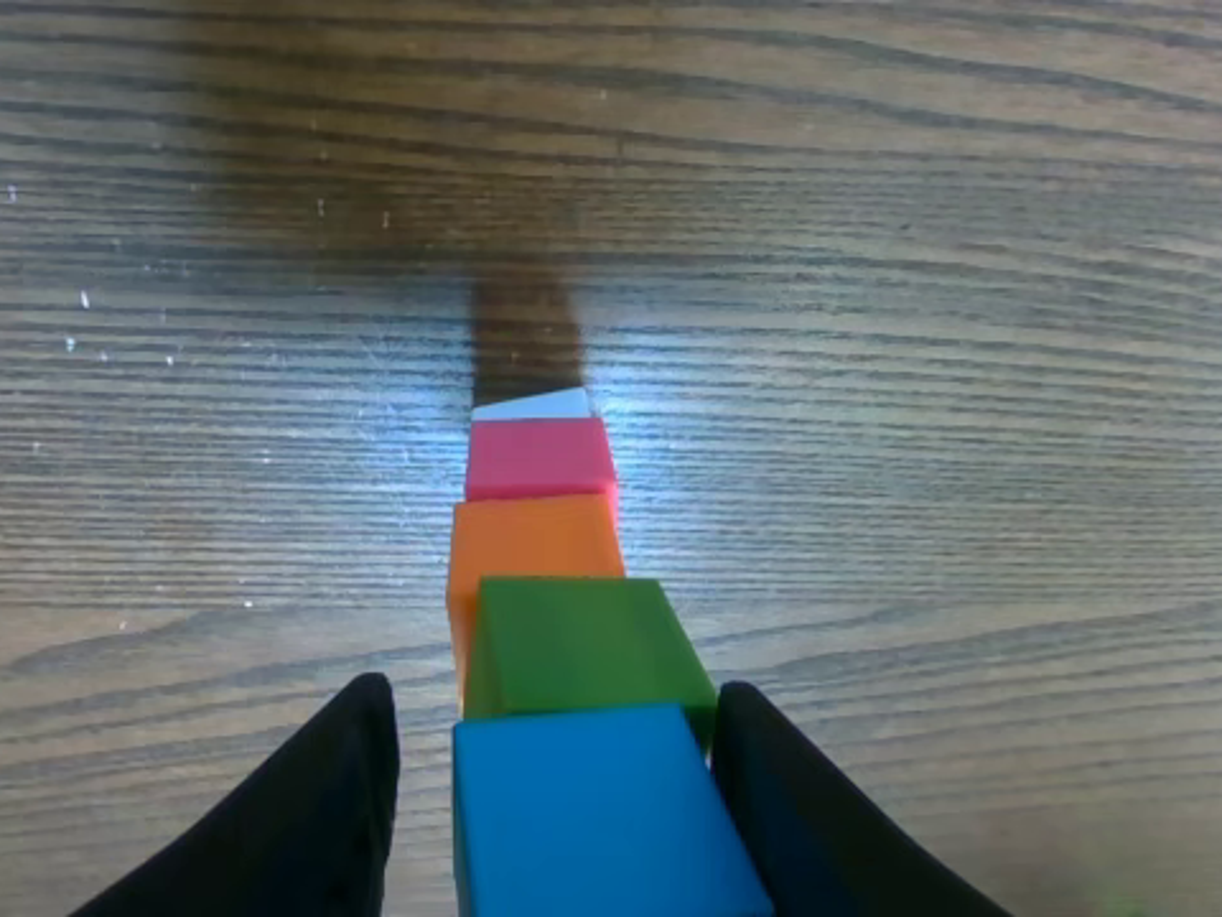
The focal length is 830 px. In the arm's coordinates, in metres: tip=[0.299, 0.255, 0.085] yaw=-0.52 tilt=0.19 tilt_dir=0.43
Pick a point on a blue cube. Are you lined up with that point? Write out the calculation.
Blue cube: at (591, 813)
Where the gripper would land: (548, 574)
Gap right in the image ≈ 0.003 m
Gap up in the image ≈ 0.007 m, after correcting for the viewing angle (in raw pixels, the point is below the landing spot)
Image right, in the arm's axes = (cos(yaw), sin(yaw)) = (cos(-0.52), sin(-0.52)) = (0.868, -0.497)
Image up, in the arm's axes = (-sin(yaw), cos(yaw)) = (0.497, 0.868)
Move = gap right × image right + gap up × image up = 0.003 × (0.868, -0.497) + 0.007 × (0.497, 0.868) = (0.006, 0.005) m
Goal = tip + move = (0.299, 0.255) + (0.006, 0.005) = (0.305, 0.260) m
Distance to move = √(0.006² + 0.005²) = 0.008 m
Lined up (within 0.02 m)? 0.008 < 0.02, so yes
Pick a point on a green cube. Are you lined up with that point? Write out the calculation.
Green cube: at (584, 645)
Where the gripper would land: (548, 574)
Gap right in the image ≈ 0.004 m
Gap up in the image ≈ 0.008 m, after correcting for the viewing angle (in raw pixels, the point is below the landing spot)
Image right, in the arm's axes = (cos(yaw), sin(yaw)) = (cos(-0.52), sin(-0.52)) = (0.868, -0.497)
Image up, in the arm's axes = (-sin(yaw), cos(yaw)) = (0.497, 0.868)
Move = gap right × image right + gap up × image up = 0.004 × (0.868, -0.497) + 0.008 × (0.497, 0.868) = (0.007, 0.005) m
Goal = tip + move = (0.299, 0.255) + (0.007, 0.005) = (0.306, 0.260) m
Distance to move = √(0.007² + 0.005²) = 0.009 m
Lined up (within 0.02 m)? 0.009 < 0.02, so yes
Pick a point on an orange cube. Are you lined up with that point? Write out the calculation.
Orange cube: at (533, 546)
Where the gripper would land: (548, 574)
Gap right in the image ≈ -0.002 m
Gap up in the image ≈ 0.003 m
Image right, in the arm's axes = (cos(yaw), sin(yaw)) = (cos(-0.52), sin(-0.52)) = (0.868, -0.497)
Image up, in the arm's axes = (-sin(yaw), cos(yaw)) = (0.497, 0.868)
Move = gap right × image right + gap up × image up = -0.002 × (0.868, -0.497) + 0.003 × (0.497, 0.868) = (0.000, 0.004) m
Goal = tip + move = (0.299, 0.255) + (0.000, 0.004) = (0.299, 0.259) m
Distance to move = √(0.000² + 0.004²) = 0.004 m
Lined up (within 0.02 m)? 0.004 < 0.02, so yes
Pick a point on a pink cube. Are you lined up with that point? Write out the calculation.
Pink cube: at (538, 457)
Where the gripper would land: (548, 574)
Gap right in the image ≈ -0.001 m
Gap up in the image ≈ 0.005 m
Image right, in the arm's axes = (cos(yaw), sin(yaw)) = (cos(-0.52), sin(-0.52)) = (0.868, -0.497)
Image up, in the arm's axes = (-sin(yaw), cos(yaw)) = (0.497, 0.868)
Move = gap right × image right + gap up × image up = -0.001 × (0.868, -0.497) + 0.005 × (0.497, 0.868) = (0.002, 0.005) m
Goal = tip + move = (0.299, 0.255) + (0.002, 0.005) = (0.301, 0.260) m
Distance to move = √(0.002² + 0.005²) = 0.005 m
Lined up (within 0.02 m)? 0.005 < 0.02, so yes
